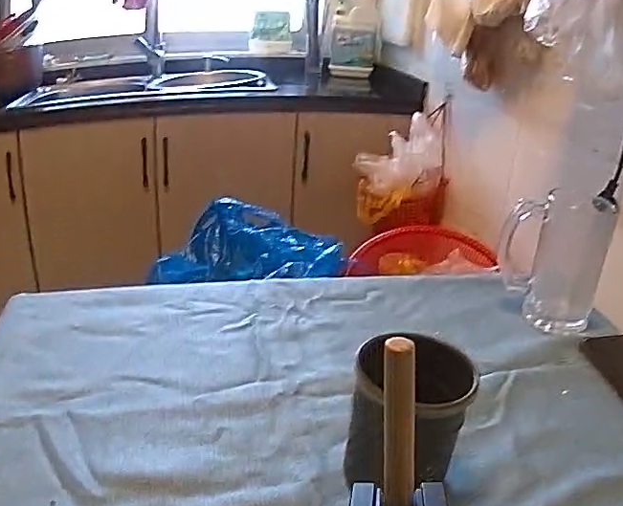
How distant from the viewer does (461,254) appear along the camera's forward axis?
1.104 m

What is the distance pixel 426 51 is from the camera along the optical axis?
153.0 cm

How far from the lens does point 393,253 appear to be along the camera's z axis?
1.129 m

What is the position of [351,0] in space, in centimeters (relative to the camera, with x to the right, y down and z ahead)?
(10.5, -82.6, 179.4)

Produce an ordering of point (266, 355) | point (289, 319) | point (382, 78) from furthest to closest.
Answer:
point (382, 78) → point (289, 319) → point (266, 355)

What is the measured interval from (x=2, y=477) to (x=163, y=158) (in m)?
1.189

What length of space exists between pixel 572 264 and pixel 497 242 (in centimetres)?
60.4

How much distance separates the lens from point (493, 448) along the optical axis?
0.440 metres

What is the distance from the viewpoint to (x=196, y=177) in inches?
60.13

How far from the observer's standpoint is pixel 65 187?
1461 millimetres

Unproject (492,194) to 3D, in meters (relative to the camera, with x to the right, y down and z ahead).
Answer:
(0.376, -0.129, 1.199)

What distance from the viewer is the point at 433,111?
1.434 m

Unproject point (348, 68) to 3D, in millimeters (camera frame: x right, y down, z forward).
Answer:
(108, -613, 1883)

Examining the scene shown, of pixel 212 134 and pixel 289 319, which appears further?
pixel 212 134

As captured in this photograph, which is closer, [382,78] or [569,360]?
[569,360]

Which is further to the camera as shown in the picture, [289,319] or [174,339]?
[289,319]

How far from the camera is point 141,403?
0.474 meters

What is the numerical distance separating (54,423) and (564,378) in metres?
0.479

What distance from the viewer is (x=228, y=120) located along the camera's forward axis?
1488 mm

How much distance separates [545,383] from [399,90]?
1.299m

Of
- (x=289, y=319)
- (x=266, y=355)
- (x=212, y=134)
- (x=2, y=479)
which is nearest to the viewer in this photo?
(x=2, y=479)

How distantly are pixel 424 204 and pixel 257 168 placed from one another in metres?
0.451

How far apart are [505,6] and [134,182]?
0.992 m
